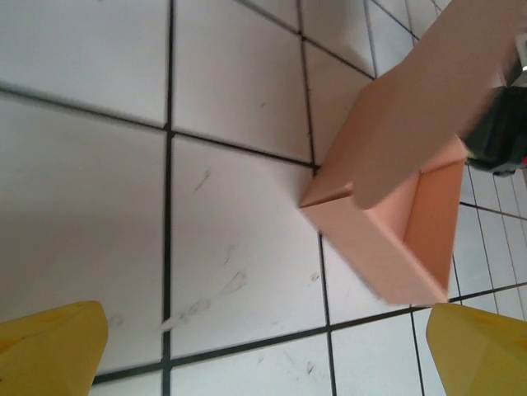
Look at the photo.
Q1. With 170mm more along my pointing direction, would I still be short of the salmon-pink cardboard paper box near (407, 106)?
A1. No.

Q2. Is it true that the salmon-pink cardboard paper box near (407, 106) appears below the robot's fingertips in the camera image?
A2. No.

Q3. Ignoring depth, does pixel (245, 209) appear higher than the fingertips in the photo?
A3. Yes.

